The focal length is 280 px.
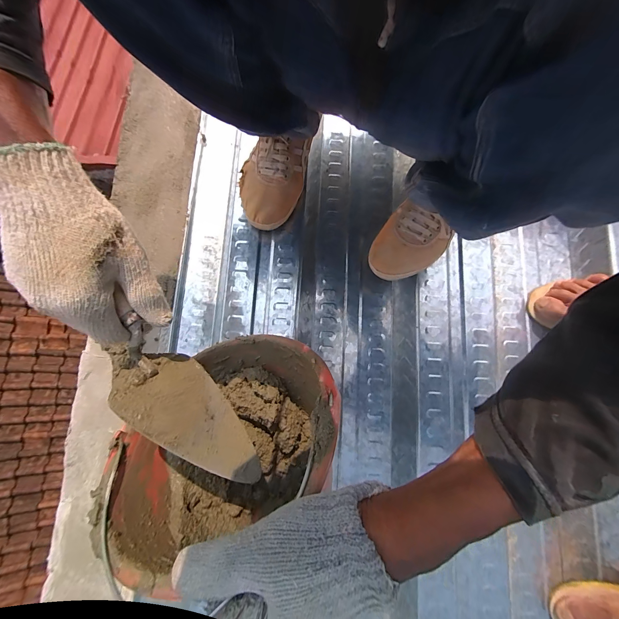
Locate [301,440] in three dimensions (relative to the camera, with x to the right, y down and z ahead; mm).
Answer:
(-11, 176, 382)

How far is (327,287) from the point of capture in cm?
53.1

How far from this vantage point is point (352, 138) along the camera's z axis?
57.4 cm

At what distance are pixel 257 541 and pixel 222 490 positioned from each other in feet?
0.673

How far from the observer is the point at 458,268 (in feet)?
1.584

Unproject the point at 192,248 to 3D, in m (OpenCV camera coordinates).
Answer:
(-0.221, -0.115, 0.536)

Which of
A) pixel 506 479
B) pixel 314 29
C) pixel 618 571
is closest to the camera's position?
pixel 506 479

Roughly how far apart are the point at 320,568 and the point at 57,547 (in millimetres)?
544

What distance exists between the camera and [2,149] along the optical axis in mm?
191

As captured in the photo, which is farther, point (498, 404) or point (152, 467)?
point (152, 467)

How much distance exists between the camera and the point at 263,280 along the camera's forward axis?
1.577 ft

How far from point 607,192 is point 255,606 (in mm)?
282

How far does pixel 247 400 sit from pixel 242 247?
263mm

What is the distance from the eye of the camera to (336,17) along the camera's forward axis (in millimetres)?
252

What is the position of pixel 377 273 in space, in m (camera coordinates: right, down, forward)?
(0.113, -0.060, 0.469)

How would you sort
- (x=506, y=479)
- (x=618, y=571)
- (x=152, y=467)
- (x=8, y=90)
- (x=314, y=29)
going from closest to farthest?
(x=506, y=479) < (x=8, y=90) < (x=314, y=29) < (x=152, y=467) < (x=618, y=571)

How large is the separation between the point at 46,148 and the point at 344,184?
46.5 cm

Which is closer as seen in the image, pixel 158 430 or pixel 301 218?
pixel 158 430

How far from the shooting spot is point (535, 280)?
519 mm

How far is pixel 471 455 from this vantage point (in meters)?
0.178

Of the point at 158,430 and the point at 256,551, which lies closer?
the point at 256,551

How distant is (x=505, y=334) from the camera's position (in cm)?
51.0

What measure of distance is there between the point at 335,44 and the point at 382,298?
361 millimetres
